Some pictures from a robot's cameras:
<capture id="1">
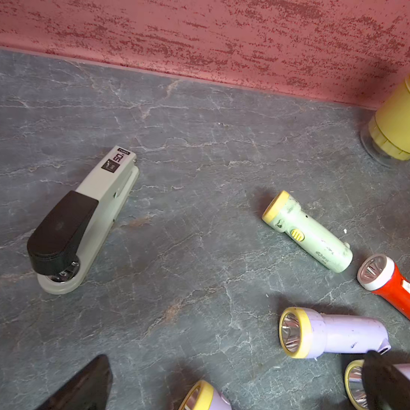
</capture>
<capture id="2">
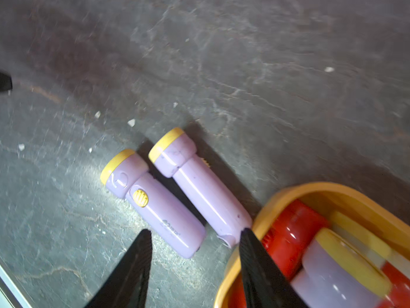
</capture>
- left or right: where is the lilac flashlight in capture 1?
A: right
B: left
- A
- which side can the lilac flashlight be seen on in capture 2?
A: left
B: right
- A
